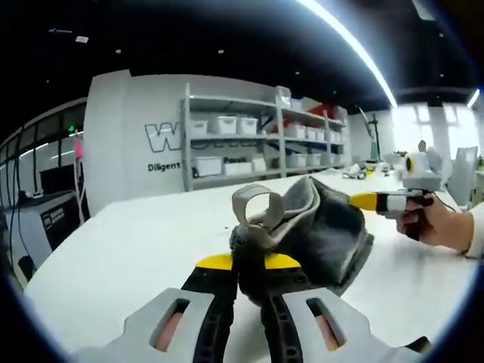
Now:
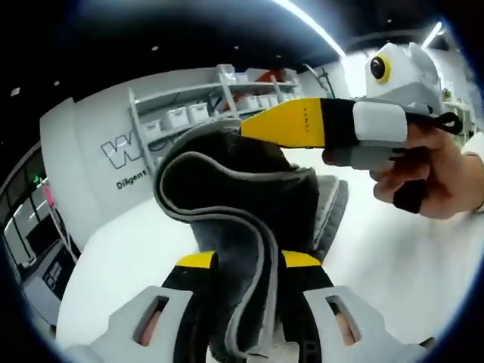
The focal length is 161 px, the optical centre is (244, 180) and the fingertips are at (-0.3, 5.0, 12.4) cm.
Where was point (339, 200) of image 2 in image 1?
[364, 251]
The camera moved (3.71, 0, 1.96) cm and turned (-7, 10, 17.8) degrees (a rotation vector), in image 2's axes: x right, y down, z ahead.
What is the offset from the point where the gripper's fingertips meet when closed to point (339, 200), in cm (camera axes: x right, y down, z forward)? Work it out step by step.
Match in image 1: (364, 251)
Lens distortion: too large to triangulate
Depth ≈ 20.1 cm
Right of the camera ≈ 13.5 cm
Down from the camera ≈ 2.8 cm
From the fingertips = (right, down, depth) - fingertips = (13.5, 2.8, 20.1) - (-0.3, 5.0, 12.4) = (13.8, -2.2, 7.7) cm
Between the fingers? no
